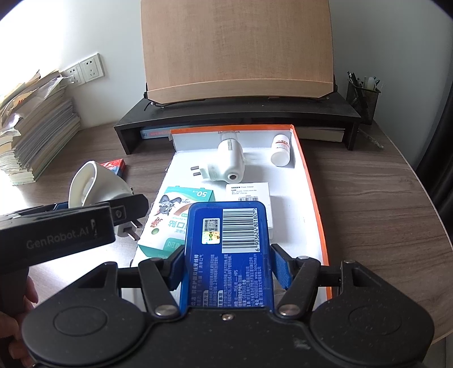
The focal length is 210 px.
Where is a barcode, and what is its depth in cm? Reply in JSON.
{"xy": [229, 249], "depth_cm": 12.1}
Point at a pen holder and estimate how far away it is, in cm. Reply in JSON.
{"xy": [363, 96], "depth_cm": 39.0}
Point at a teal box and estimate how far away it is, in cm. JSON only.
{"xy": [175, 214], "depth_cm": 25.5}
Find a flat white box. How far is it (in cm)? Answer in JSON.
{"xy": [251, 194], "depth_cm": 27.2}
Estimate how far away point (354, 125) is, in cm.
32.4
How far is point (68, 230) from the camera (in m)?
0.075
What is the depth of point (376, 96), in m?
0.375
